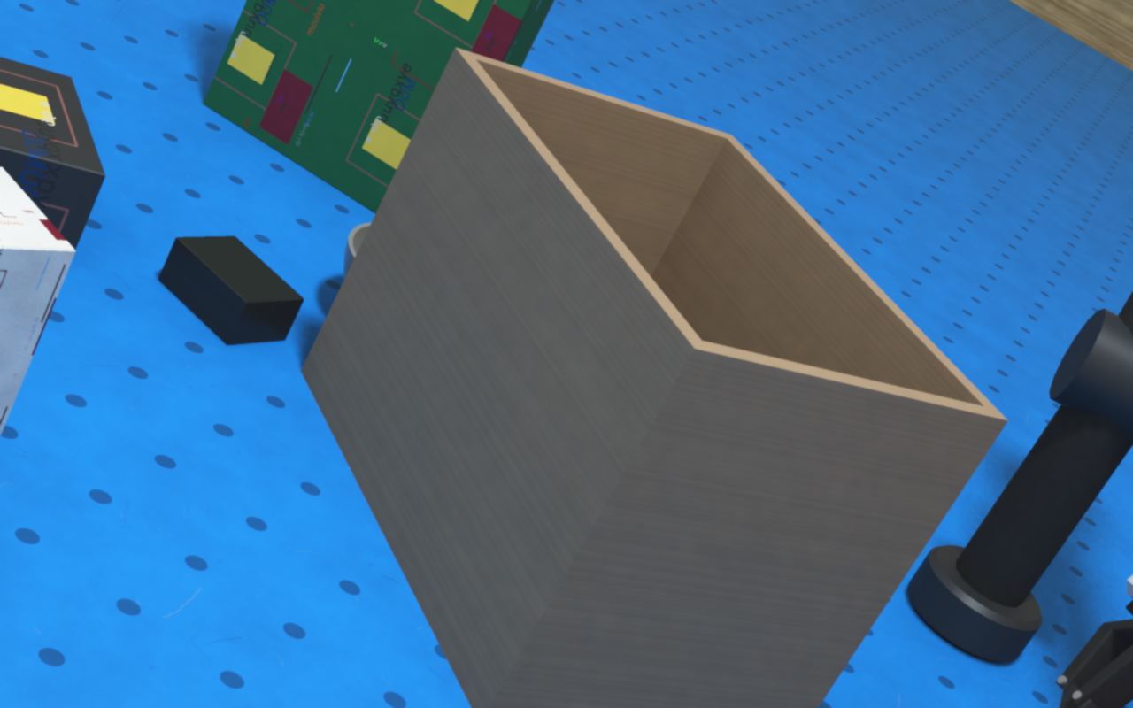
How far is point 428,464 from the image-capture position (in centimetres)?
97.6

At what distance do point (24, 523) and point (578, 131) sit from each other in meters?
0.40

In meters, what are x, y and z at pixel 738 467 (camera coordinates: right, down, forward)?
(0.079, 0.052, 0.865)

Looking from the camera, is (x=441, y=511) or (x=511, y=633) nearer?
(x=511, y=633)

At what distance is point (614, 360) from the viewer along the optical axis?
0.86m

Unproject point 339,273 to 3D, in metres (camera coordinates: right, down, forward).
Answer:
(-0.152, -0.054, 1.259)

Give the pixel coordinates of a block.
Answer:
(230, 289)

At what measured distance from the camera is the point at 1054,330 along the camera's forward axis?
6.439 feet

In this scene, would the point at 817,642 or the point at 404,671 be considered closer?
the point at 404,671

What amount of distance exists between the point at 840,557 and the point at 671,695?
0.359 feet

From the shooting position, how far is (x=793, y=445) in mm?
871

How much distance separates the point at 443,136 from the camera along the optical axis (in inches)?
40.33

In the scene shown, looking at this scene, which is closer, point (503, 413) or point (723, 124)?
point (503, 413)

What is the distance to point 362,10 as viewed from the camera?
1.34 metres

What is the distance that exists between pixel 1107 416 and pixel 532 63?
2.990 feet

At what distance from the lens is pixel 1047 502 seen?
1.18 metres

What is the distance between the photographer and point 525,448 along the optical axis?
2.969 ft

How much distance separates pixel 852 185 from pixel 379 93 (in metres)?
0.87
